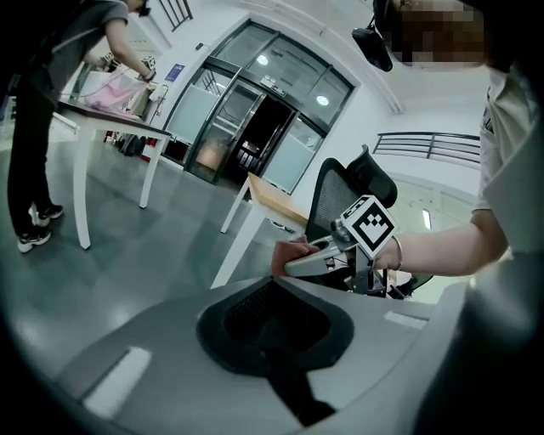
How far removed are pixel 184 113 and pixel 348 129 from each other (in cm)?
380.0

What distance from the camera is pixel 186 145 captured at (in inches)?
92.09

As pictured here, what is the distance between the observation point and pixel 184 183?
1952mm

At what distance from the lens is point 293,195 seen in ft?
10.033

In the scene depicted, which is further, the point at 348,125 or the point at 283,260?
the point at 348,125

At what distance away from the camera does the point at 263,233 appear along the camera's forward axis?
6.610 ft

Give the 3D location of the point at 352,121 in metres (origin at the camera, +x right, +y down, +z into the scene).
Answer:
(1.995, -2.362, 2.447)

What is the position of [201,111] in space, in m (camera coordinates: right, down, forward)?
(-1.491, -2.211, 2.069)

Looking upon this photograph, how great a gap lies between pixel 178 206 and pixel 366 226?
1707 mm

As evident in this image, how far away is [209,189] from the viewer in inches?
94.80

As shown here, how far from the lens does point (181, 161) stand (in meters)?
2.436

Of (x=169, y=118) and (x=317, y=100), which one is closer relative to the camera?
(x=169, y=118)

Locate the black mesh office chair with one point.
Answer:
(338, 194)

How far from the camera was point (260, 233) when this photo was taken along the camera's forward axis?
1.961 meters

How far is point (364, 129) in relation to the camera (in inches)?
100.15

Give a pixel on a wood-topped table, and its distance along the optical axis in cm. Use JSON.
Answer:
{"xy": [276, 200], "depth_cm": 47.1}

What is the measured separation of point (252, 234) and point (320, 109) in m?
3.675

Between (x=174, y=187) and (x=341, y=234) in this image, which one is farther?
(x=174, y=187)

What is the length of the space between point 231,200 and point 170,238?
173.4cm
